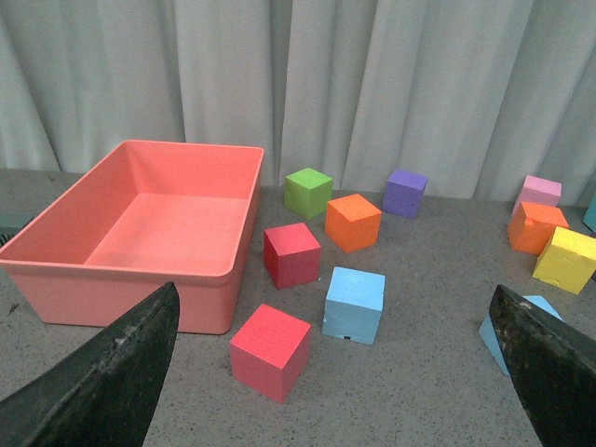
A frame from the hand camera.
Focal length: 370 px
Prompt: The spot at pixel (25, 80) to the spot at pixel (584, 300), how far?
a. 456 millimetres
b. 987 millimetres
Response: b

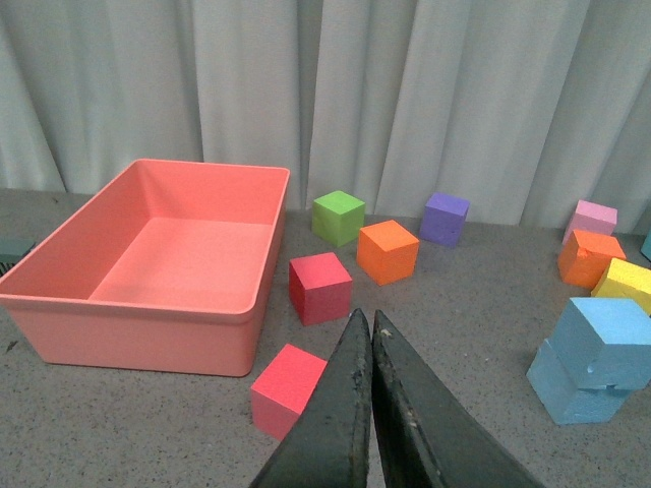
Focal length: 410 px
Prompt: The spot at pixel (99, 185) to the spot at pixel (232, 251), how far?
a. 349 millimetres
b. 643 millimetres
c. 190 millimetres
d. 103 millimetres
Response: a

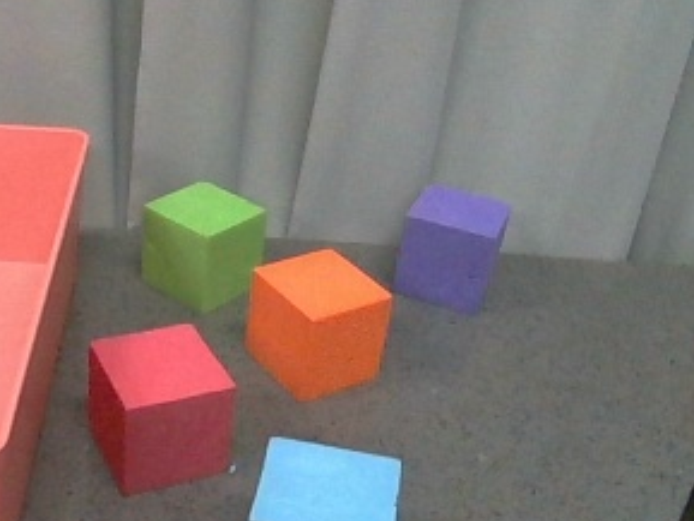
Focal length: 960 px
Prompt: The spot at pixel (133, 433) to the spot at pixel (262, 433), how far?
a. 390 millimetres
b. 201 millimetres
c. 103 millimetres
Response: c

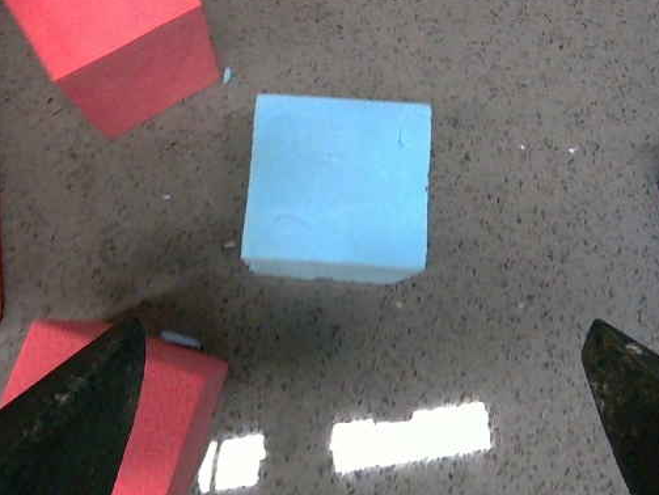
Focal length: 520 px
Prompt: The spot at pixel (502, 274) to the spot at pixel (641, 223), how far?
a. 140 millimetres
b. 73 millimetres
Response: b

